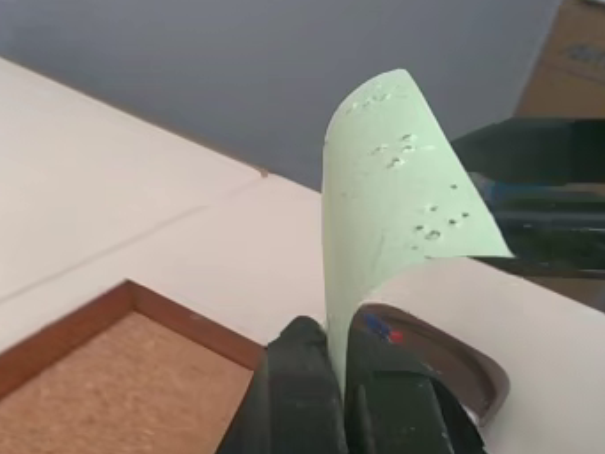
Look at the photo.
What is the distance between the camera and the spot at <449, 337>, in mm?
378 mm

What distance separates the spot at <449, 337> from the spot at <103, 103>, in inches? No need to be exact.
15 in

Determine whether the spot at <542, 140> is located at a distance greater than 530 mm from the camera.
no

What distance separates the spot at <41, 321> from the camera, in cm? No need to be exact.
30 cm

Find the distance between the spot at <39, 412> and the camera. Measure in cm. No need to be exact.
24 cm

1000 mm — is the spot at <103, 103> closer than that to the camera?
yes

